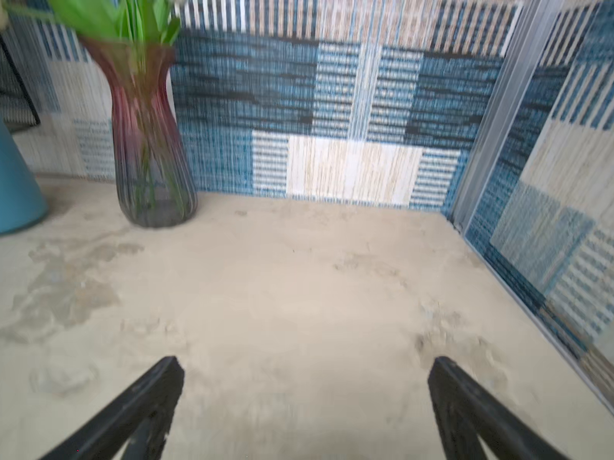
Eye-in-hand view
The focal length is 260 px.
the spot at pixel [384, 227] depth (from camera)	43.8 centimetres
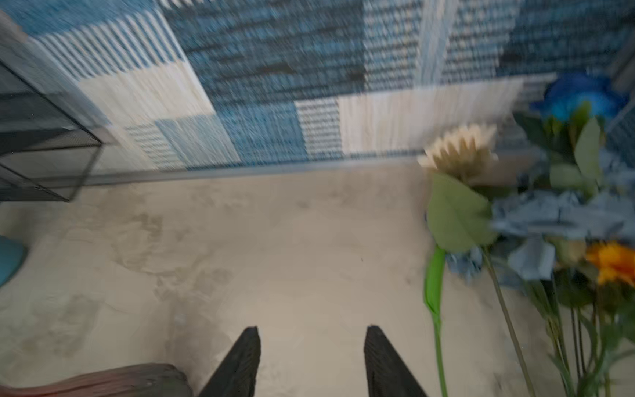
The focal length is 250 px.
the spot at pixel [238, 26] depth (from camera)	32.0 centimetres
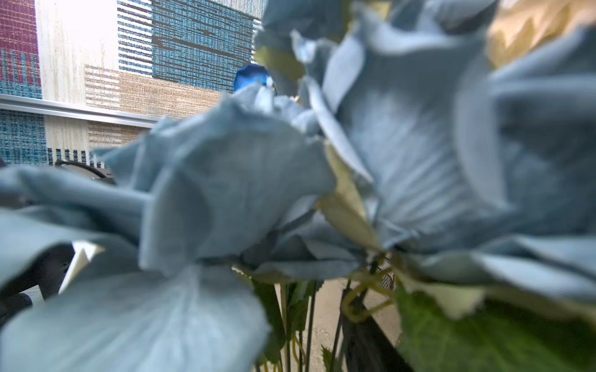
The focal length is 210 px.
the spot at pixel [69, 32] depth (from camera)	47.9 centimetres
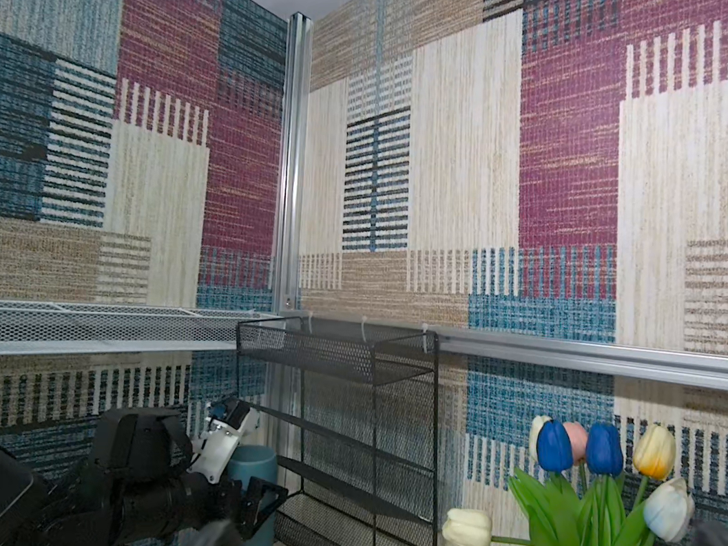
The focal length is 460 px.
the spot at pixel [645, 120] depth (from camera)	48.2 centimetres
